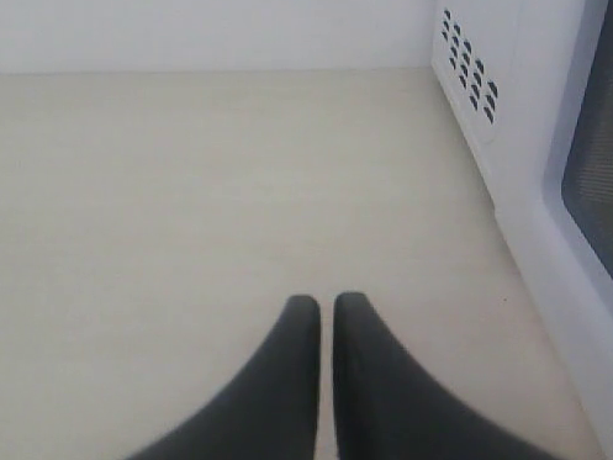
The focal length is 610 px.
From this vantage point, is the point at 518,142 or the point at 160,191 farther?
the point at 160,191

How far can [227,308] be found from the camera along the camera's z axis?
0.368 m

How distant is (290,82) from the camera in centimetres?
63.1

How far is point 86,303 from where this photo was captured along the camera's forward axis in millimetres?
376

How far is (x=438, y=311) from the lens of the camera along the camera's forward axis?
1.185ft

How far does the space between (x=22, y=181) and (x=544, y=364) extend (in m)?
0.399

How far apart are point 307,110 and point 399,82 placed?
115mm

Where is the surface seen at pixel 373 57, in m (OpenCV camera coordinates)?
(0.070, -0.182, 0.629)

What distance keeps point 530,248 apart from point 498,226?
3.15 inches

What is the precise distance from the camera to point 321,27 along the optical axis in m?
0.611

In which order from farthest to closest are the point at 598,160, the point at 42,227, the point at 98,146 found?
the point at 98,146 → the point at 42,227 → the point at 598,160

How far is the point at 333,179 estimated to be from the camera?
18.81 inches

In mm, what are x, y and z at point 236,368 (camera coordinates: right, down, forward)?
(-38, 74, 333)

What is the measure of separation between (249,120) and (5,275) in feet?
0.820

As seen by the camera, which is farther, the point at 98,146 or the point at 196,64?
the point at 196,64

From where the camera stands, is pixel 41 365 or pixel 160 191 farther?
pixel 160 191

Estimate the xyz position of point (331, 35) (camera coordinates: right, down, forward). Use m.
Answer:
(0.025, -0.200, 0.615)

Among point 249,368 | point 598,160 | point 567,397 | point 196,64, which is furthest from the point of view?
point 196,64

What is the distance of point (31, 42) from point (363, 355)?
25.52 inches

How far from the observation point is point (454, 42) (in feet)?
1.654

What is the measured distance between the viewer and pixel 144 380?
328 millimetres

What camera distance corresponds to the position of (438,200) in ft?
1.484

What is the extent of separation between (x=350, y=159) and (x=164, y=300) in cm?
20.3
